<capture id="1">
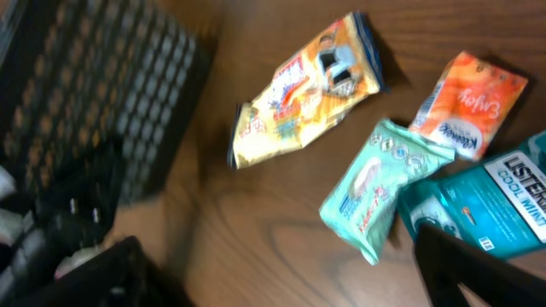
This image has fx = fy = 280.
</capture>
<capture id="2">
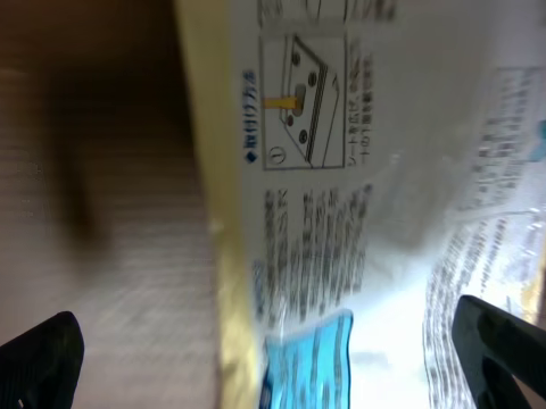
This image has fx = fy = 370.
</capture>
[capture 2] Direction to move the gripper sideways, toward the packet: right.
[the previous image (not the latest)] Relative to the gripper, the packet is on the right.
